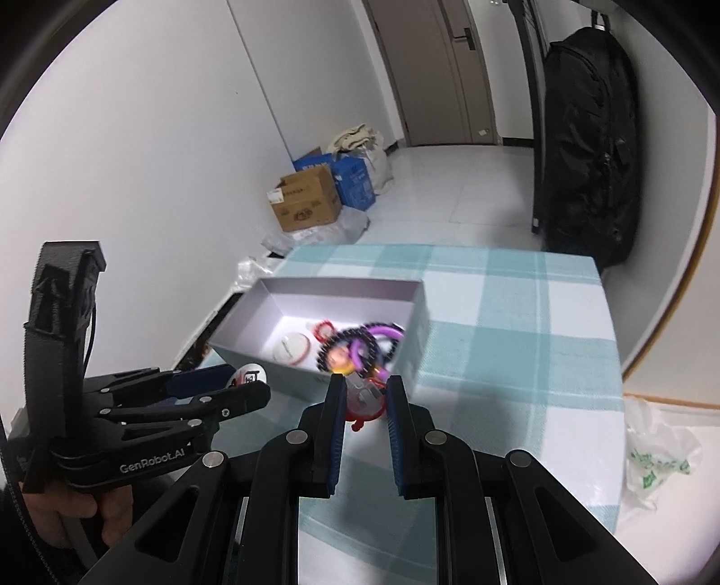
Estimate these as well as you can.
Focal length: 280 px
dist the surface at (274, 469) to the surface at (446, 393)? 0.170 m
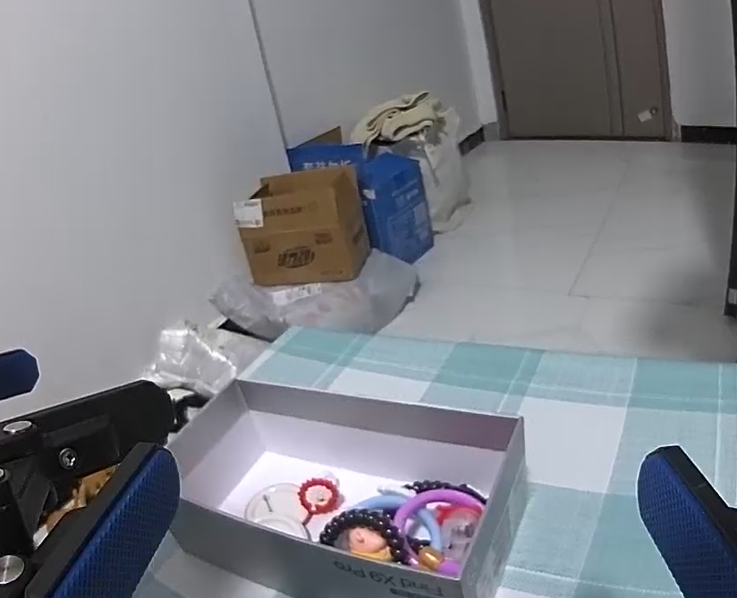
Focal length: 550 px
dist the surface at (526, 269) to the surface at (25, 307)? 1.172 m
